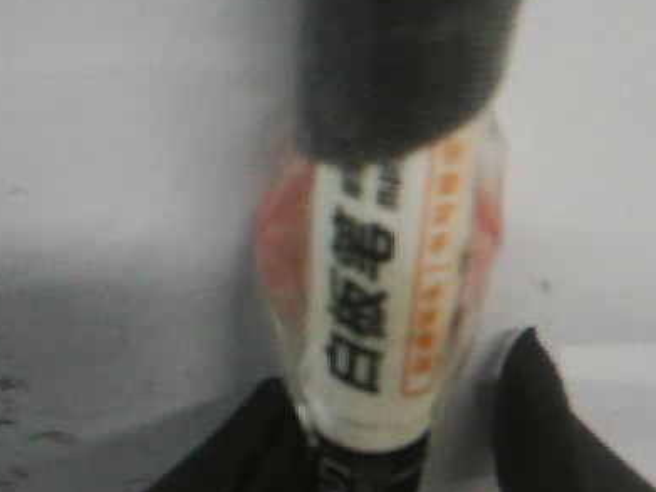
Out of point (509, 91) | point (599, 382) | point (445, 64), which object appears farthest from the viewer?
point (599, 382)

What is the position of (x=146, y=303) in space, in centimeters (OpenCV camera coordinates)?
(-2.4, 0.8, 11.3)

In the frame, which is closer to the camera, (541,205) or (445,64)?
(445,64)

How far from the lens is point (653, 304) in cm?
10.9

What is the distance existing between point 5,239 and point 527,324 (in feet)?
0.227

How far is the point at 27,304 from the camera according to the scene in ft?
0.373

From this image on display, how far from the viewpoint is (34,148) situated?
102mm

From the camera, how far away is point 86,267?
0.110m

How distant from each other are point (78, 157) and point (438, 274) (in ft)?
0.152

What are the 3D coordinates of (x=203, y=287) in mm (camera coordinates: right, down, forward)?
(-16, 6, 111)

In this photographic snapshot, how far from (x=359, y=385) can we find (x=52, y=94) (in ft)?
0.159

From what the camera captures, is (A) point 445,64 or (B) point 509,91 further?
(B) point 509,91

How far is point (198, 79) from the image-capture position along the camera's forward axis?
9.6 cm

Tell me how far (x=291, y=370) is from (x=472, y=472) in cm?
4.5

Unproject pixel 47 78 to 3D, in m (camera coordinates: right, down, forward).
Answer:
(-0.032, -0.019, 0.098)

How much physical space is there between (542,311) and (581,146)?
25 mm

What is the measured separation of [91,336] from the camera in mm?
116

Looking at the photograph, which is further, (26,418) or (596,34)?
(26,418)

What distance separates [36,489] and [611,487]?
0.089 m

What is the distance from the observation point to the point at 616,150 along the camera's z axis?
3.84 inches

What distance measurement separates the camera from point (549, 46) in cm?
9.2

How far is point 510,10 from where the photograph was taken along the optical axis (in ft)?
0.256

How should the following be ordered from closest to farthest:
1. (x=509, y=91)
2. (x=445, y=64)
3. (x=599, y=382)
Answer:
(x=445, y=64) → (x=509, y=91) → (x=599, y=382)
